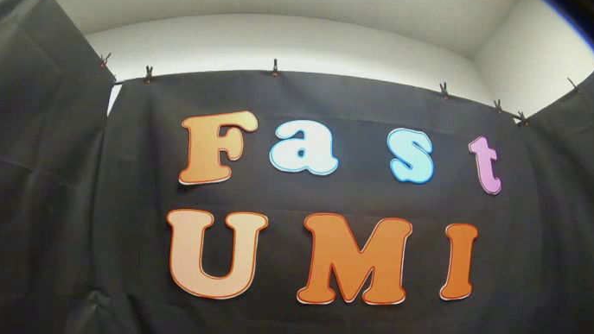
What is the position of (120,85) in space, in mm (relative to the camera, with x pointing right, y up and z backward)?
(-802, 502, -1093)

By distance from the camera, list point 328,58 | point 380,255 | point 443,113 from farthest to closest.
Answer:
point 328,58, point 443,113, point 380,255

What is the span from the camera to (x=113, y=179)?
0.840 metres

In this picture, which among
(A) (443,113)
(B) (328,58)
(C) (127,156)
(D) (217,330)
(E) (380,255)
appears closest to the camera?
(D) (217,330)

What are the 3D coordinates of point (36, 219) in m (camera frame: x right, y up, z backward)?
(-0.636, -0.114, -0.448)

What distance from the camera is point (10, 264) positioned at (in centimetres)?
31.4

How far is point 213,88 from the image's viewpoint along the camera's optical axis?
1.129m

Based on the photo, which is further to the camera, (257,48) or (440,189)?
(257,48)

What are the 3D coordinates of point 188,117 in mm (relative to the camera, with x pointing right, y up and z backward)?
(-420, 240, -1043)

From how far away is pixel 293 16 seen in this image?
155.6cm

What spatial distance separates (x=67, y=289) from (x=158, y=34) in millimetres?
1610

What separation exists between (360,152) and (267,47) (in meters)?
0.837

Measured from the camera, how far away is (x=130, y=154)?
924 mm

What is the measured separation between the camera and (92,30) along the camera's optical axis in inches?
53.27

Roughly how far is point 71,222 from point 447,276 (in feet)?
4.069

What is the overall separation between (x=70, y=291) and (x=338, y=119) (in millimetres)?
1123

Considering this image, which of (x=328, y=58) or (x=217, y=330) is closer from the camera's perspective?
(x=217, y=330)

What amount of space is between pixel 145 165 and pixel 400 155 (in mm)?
943

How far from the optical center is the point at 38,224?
45.1 centimetres

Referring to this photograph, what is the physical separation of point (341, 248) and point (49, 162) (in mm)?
910

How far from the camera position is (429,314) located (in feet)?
2.379

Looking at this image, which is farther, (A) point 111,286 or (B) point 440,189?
(B) point 440,189

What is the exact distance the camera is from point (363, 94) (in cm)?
113.5
